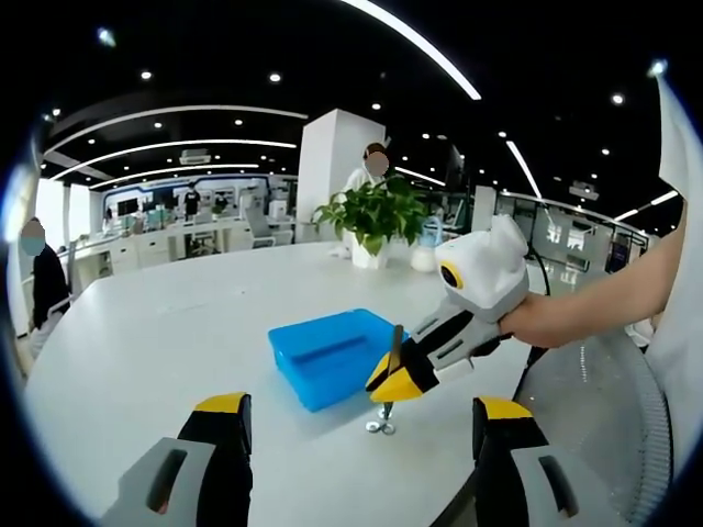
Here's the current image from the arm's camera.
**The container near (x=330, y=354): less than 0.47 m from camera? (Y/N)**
Y

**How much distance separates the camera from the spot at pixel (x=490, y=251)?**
0.163 m

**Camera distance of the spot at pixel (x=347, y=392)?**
0.259 m

